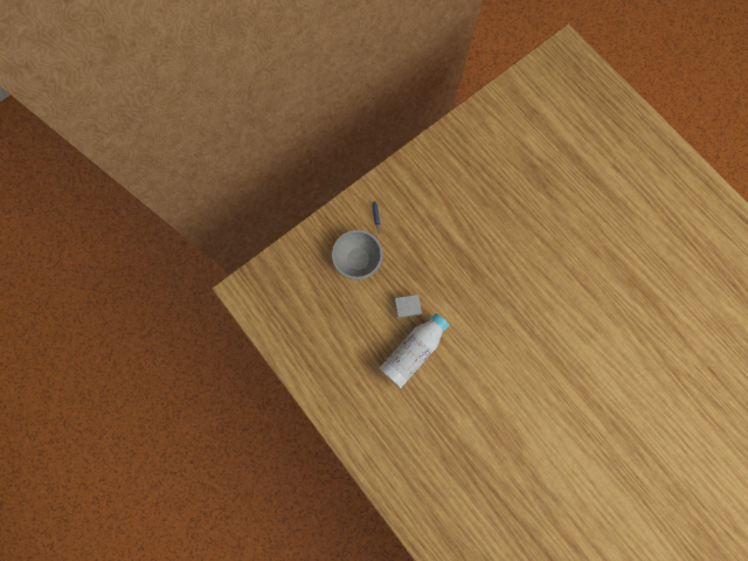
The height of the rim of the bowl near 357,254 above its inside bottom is 1.2 inches.
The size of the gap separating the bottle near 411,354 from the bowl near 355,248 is 4.4 inches.
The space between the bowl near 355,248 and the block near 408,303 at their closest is 2.1 inches.
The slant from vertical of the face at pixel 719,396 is 90 deg.
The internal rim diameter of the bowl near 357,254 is 3.0 inches.
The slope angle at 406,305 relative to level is 0 deg.
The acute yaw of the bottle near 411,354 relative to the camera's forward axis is 43 deg.
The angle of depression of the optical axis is 78 deg.
